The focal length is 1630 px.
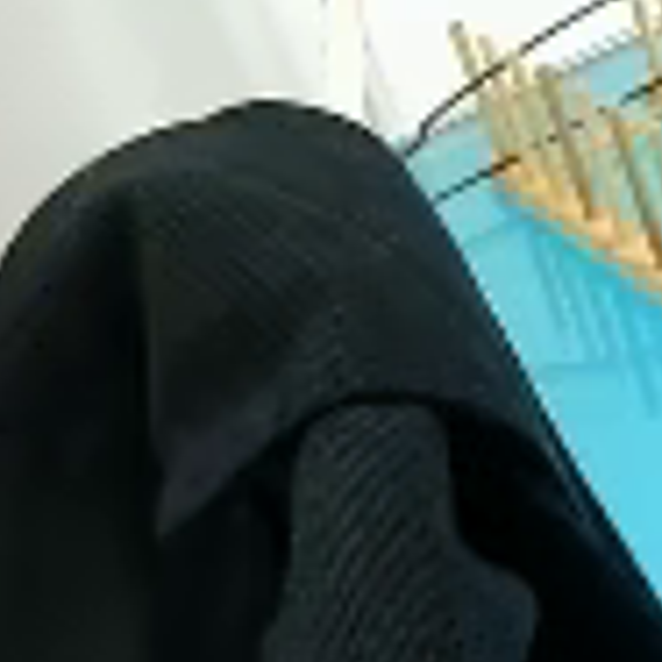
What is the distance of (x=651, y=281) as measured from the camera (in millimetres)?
842

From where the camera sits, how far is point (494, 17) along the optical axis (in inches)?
49.18

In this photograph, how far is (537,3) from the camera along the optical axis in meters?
1.251

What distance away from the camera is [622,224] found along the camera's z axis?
0.901 metres

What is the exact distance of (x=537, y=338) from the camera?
843 mm

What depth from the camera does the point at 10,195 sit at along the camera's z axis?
4.200ft

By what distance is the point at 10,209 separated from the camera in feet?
4.213

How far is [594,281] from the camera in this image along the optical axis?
2.865ft
